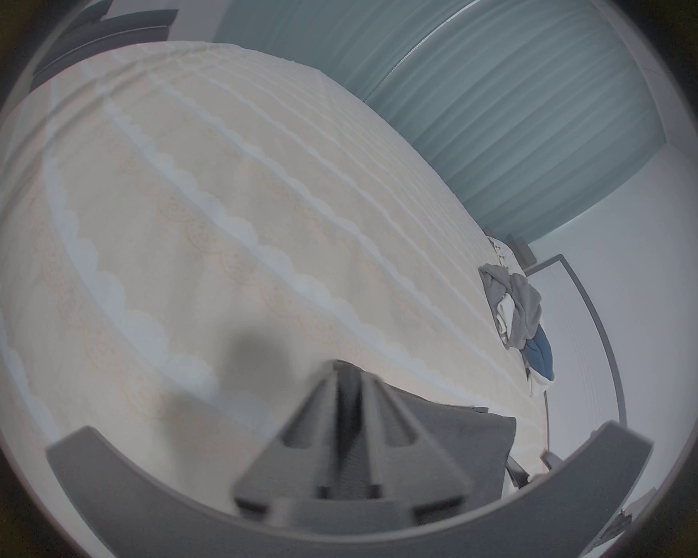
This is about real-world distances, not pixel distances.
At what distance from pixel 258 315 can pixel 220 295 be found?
2.2 cm

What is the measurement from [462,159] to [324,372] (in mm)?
1500

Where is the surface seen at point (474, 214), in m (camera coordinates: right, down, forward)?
(1.008, -0.517, 1.279)

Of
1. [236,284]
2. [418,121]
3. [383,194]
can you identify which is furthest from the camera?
[418,121]

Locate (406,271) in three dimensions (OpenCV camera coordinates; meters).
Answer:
(0.064, -0.009, 0.200)

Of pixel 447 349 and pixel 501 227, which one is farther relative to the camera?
pixel 501 227

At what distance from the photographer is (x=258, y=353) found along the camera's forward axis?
0.277 feet

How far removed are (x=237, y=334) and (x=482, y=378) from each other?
306mm

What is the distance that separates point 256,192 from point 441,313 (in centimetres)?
22.7

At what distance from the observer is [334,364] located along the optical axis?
105mm

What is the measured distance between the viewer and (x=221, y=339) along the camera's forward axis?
3.00 inches

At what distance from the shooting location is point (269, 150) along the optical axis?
152mm

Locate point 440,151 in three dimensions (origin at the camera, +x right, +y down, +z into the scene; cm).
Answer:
(62.6, -86.5, 104.2)

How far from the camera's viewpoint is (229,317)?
0.083 metres

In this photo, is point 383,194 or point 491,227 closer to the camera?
point 383,194

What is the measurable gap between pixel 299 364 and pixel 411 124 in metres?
1.453

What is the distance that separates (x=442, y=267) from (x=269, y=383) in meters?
0.273

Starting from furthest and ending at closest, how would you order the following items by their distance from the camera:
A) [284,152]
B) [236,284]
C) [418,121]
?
[418,121]
[284,152]
[236,284]

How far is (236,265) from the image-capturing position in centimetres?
9.6

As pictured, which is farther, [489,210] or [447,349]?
[489,210]

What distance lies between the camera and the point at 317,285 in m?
0.123

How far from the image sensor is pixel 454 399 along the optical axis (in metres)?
0.160

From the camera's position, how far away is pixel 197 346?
0.068 m
